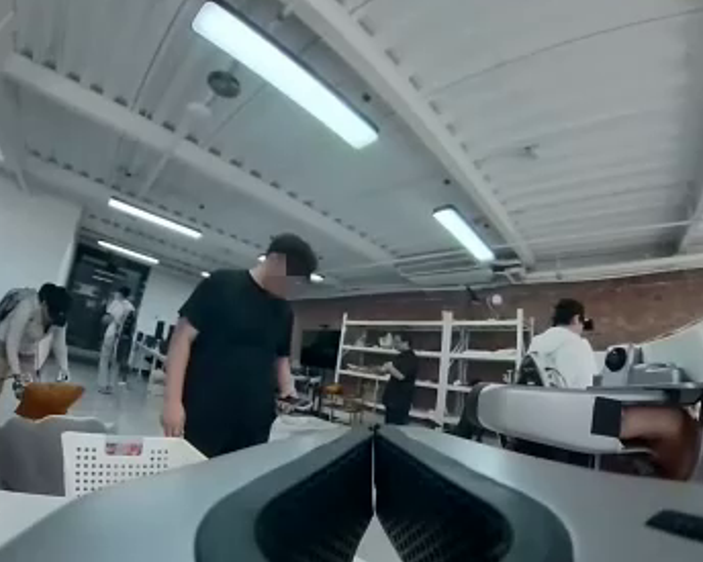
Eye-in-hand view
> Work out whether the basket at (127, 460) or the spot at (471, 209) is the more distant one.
the spot at (471, 209)
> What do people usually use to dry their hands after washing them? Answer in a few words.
A towel
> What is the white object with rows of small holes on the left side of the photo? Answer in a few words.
A plastic basket
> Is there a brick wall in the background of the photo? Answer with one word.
Yes
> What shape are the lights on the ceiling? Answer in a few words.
Long and rectangular
